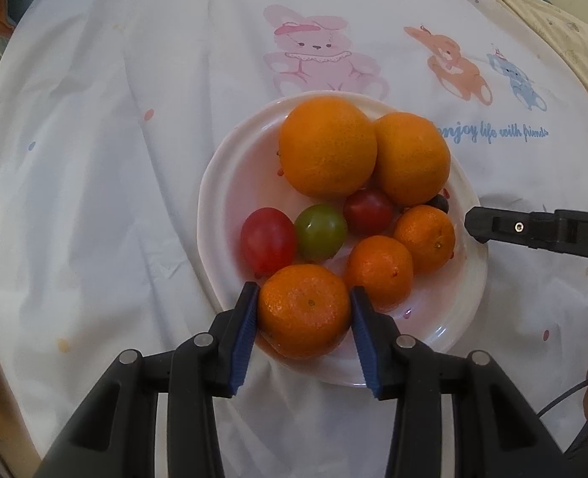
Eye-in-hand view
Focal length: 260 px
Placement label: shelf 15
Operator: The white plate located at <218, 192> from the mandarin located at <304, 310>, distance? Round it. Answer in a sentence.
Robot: That's roughly 0.08 m.
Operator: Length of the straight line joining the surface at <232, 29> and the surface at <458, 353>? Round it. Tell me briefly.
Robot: Roughly 0.34 m in a straight line.
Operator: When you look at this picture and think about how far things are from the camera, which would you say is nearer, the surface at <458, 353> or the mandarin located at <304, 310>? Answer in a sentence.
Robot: The mandarin located at <304, 310> is nearer the lens.
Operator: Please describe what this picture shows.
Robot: The picture shows a dark gripper around an orange fruit, above a pale plate of orange, red and green produce on a white cloth printed with cartoon animals.
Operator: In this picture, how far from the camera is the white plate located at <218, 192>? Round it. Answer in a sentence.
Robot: I'd estimate 0.14 m.
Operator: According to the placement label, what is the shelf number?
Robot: The shelf number is 15.
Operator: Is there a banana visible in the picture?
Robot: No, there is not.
